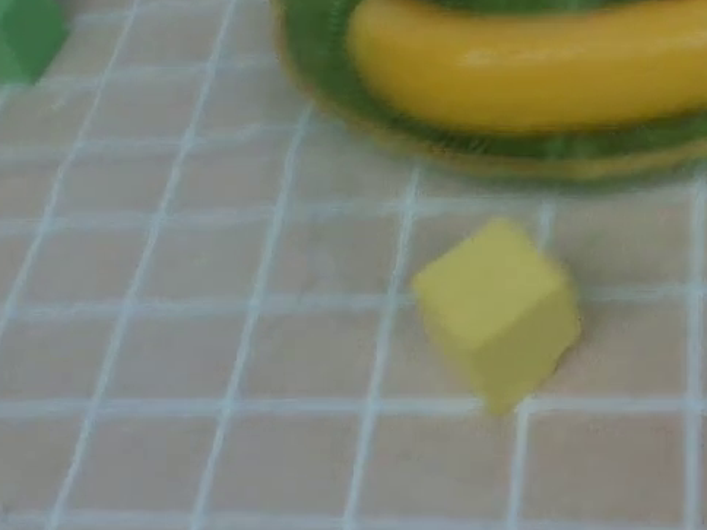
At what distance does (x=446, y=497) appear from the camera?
1.249 feet

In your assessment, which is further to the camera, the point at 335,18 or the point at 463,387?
the point at 335,18

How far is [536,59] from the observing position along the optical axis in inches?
16.73

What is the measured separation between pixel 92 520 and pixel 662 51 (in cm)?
23.0

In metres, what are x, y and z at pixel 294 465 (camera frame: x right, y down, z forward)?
(-0.018, 0.061, 0.401)

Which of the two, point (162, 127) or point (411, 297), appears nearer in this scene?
point (411, 297)

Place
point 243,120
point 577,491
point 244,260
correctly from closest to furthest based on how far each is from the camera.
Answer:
point 577,491, point 244,260, point 243,120

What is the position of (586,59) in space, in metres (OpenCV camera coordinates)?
(0.074, -0.065, 0.421)

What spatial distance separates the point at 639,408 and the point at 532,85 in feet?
0.365

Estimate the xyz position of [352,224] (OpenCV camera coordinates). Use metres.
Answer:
(0.000, -0.014, 0.457)

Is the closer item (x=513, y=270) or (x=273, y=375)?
(x=513, y=270)

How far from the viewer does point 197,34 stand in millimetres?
548

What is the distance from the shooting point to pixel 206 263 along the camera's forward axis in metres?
0.464

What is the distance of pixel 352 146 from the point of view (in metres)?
0.479

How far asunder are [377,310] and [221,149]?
0.108 meters

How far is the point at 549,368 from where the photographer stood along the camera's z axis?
1.281 ft

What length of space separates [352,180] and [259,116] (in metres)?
0.057

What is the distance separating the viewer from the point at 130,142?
517 millimetres

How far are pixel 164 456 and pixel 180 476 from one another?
10 mm

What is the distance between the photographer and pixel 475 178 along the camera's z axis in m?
0.454

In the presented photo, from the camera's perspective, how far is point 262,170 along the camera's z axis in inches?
19.15

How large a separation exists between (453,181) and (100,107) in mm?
163

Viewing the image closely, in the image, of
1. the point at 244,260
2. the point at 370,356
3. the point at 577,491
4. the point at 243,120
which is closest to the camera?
the point at 577,491
